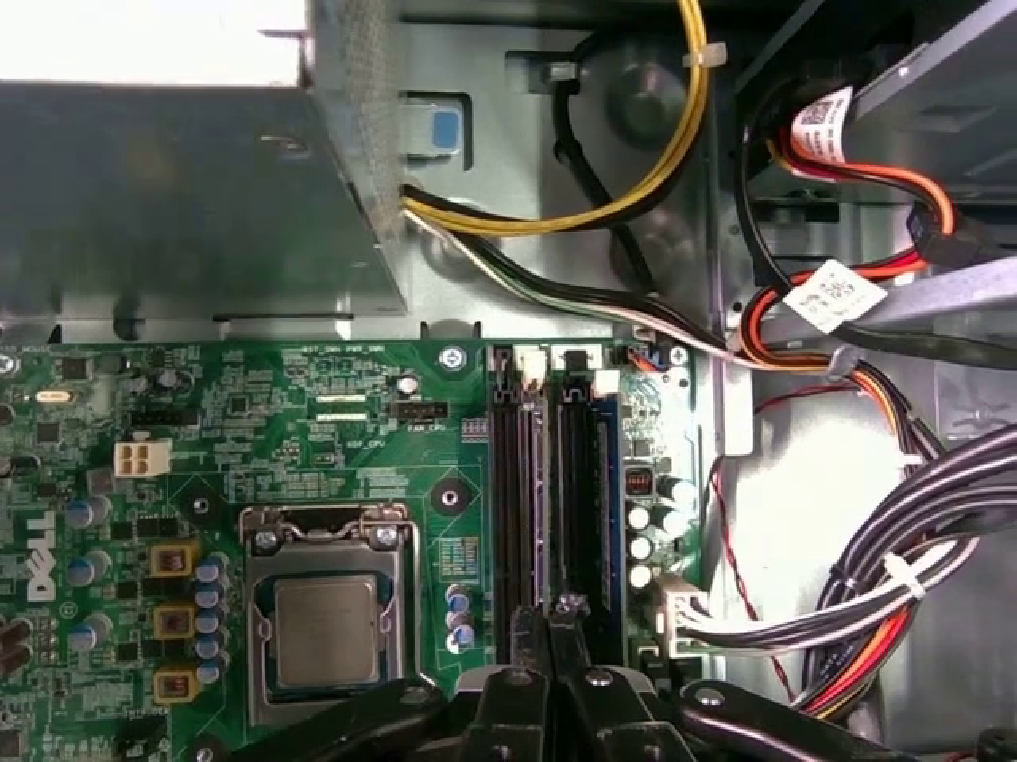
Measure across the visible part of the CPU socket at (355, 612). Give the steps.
Real span ≈ 5.0 cm
Opposite edges: (249, 618), (419, 610)
Span in pixels = √((419 - 249)² + (618 - 610)²) = 170 px
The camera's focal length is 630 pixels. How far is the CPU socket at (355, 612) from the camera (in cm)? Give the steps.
Depth = focal length × real span / span in pixels = 630 × 5.0 / 170 = 18.5 cm
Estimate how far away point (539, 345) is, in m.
0.202
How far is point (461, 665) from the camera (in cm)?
19.7
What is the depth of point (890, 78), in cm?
13.9
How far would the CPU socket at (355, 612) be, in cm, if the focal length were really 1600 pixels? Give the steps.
Depth = focal length × real span / span in pixels = 1600 × 5.0 / 170 = 47.1 cm
